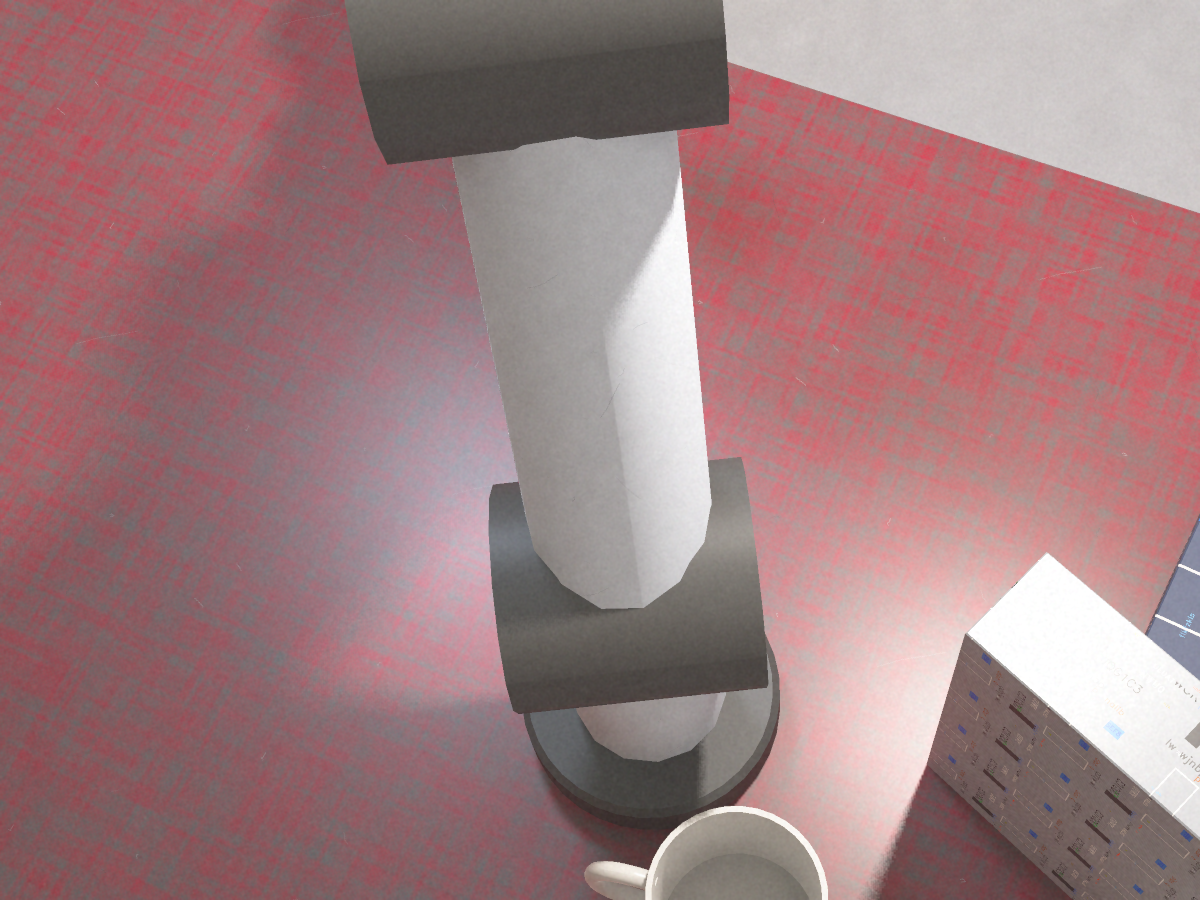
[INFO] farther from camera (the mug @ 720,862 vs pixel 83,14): pixel 83,14
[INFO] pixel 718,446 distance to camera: 109.1 centimeters
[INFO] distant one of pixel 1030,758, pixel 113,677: pixel 113,677
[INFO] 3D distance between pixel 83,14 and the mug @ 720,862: 75.0 centimeters
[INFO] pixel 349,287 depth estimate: 116.2 centimeters
